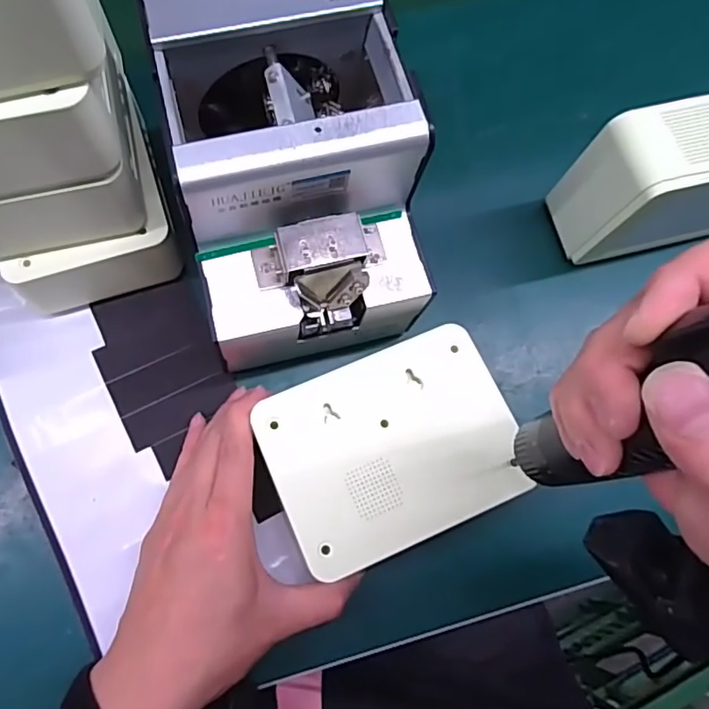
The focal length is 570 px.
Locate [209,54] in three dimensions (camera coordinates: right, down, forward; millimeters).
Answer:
(-79, -160, 287)

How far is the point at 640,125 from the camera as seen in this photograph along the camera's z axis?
345 millimetres

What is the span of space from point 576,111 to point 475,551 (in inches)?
13.66

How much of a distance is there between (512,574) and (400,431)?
0.378 feet

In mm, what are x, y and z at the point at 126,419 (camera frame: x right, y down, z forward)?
(-148, 40, 356)

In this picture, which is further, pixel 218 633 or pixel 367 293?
pixel 367 293

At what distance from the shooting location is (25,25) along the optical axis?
193mm

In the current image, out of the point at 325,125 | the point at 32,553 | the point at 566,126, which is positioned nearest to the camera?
the point at 325,125

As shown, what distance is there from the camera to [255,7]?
282 millimetres

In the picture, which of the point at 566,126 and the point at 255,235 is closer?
the point at 255,235

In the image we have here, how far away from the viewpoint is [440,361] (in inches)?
13.61

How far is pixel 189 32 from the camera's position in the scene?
0.27 metres

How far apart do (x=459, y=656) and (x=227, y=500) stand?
243 millimetres

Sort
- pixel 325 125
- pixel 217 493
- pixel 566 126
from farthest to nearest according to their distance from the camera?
pixel 566 126 > pixel 217 493 > pixel 325 125

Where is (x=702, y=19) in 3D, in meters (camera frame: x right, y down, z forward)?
(0.296, -0.294, 0.518)

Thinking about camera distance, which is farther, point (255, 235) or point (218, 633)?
point (255, 235)

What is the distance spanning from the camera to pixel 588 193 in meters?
0.39

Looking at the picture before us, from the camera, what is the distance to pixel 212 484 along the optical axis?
0.31 metres

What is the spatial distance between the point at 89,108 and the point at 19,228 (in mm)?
107

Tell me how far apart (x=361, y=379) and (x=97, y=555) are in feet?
0.62

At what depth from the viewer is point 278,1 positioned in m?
0.28

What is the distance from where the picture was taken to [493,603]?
365 mm

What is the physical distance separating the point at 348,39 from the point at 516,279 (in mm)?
205
